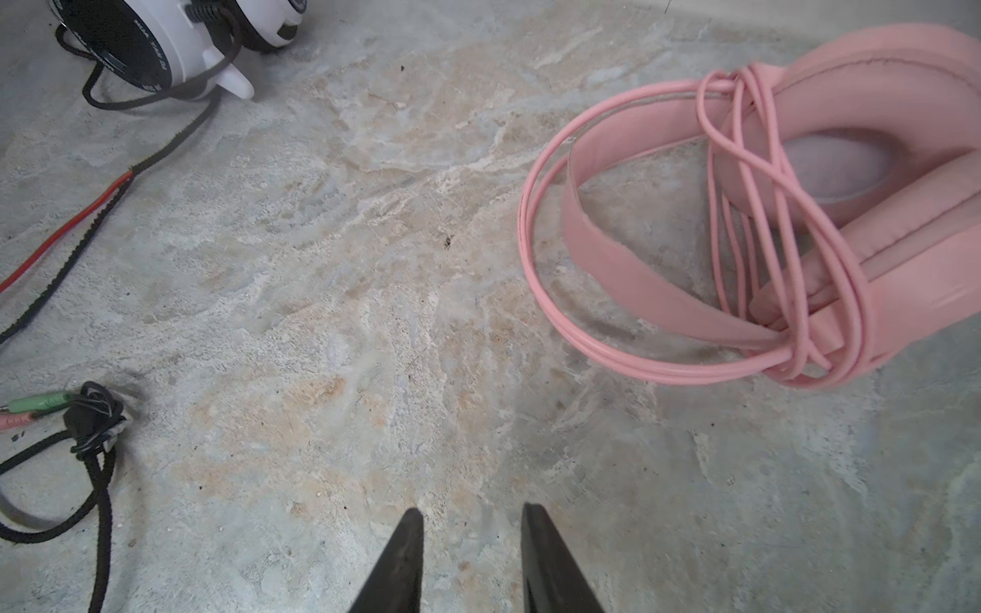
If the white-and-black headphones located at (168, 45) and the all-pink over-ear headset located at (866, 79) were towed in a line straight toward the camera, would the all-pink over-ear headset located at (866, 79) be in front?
yes
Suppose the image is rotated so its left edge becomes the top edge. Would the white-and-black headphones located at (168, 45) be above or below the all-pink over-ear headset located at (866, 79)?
above
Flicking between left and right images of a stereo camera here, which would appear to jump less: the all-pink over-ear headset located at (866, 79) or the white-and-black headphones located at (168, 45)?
the white-and-black headphones
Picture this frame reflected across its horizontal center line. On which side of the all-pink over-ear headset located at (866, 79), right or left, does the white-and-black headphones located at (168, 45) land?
left
